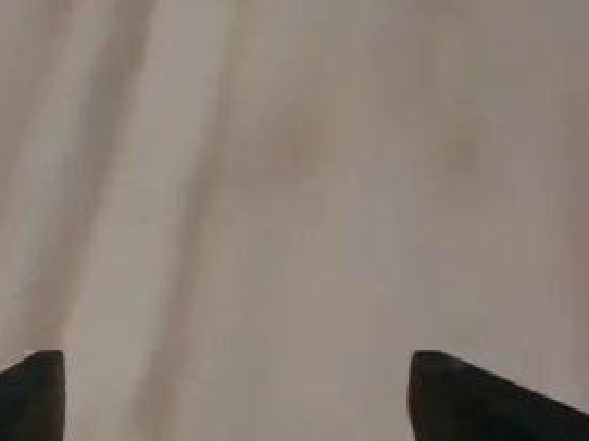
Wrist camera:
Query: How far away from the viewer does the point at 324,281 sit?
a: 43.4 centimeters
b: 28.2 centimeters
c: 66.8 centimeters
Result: b: 28.2 centimeters
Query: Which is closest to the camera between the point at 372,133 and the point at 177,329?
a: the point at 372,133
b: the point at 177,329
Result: b: the point at 177,329
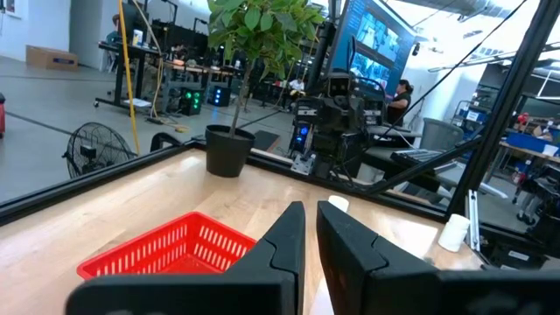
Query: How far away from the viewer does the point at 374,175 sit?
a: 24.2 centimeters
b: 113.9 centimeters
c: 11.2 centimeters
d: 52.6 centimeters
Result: b: 113.9 centimeters
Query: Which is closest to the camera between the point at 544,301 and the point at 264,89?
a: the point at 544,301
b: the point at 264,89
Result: a: the point at 544,301
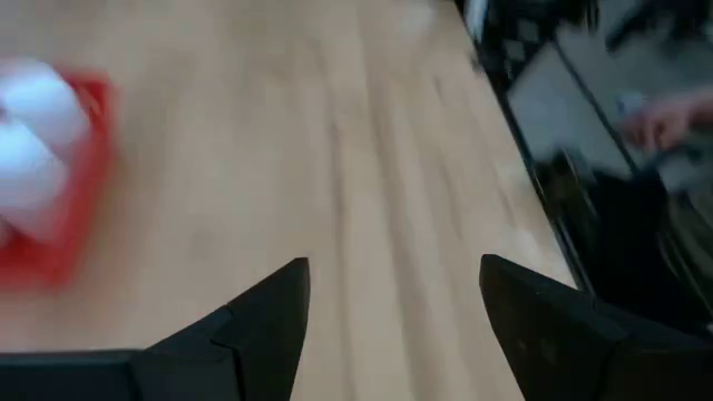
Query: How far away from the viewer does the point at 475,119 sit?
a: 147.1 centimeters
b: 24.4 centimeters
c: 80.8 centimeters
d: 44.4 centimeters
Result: d: 44.4 centimeters
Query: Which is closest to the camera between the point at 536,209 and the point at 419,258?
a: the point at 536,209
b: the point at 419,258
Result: b: the point at 419,258
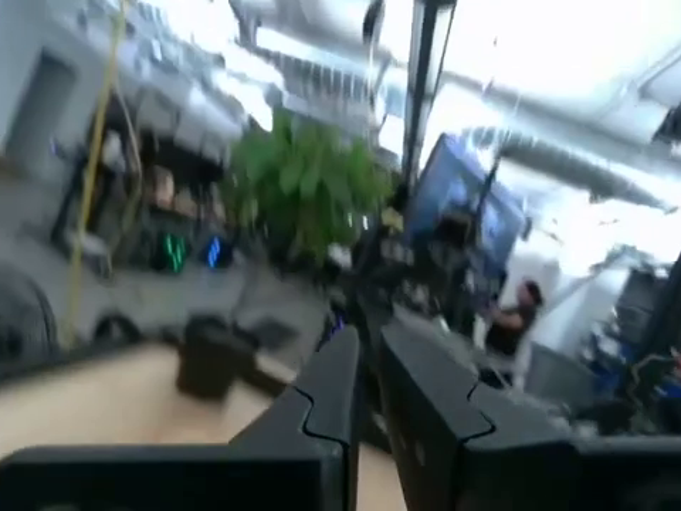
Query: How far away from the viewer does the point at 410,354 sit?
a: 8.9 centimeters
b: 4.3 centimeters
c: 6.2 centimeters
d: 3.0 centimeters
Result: a: 8.9 centimeters
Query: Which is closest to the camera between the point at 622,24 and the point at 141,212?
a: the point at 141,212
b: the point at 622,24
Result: b: the point at 622,24
